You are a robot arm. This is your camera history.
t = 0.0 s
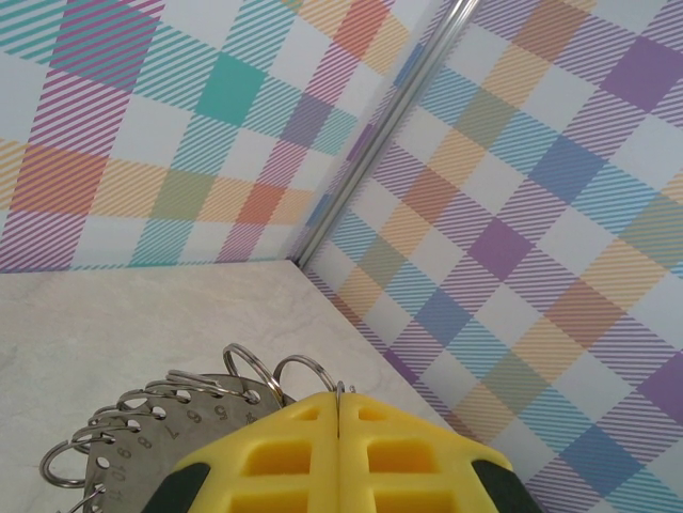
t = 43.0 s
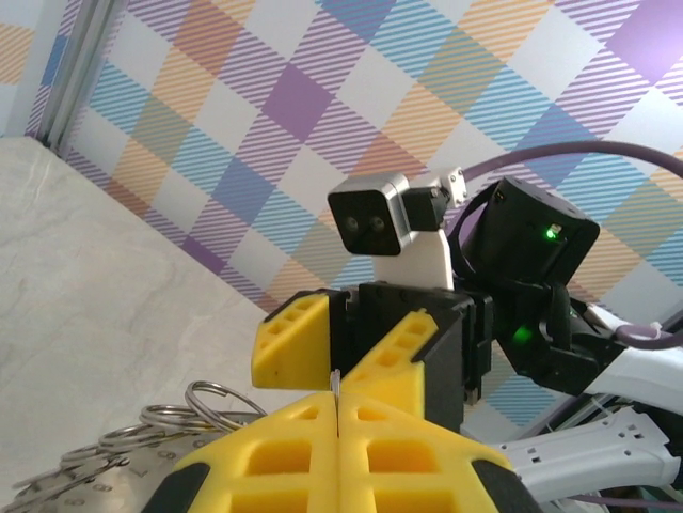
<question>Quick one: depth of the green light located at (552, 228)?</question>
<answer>approx. 26.0 cm</answer>
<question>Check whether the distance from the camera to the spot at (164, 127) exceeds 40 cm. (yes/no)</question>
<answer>yes</answer>
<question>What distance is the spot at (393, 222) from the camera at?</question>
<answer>approx. 21.7 cm</answer>
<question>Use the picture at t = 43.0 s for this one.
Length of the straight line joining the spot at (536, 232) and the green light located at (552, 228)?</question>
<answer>approx. 0.9 cm</answer>
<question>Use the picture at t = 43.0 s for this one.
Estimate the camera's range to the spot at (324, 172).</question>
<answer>approx. 68.6 cm</answer>
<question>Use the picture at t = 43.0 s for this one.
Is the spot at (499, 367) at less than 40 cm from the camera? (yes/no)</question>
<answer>no</answer>
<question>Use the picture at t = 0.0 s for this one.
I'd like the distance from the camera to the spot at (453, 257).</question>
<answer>approx. 83.1 cm</answer>
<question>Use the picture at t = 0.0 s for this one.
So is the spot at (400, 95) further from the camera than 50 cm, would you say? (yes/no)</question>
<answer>yes</answer>
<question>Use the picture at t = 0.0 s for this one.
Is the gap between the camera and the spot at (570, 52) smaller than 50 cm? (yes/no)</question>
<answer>no</answer>
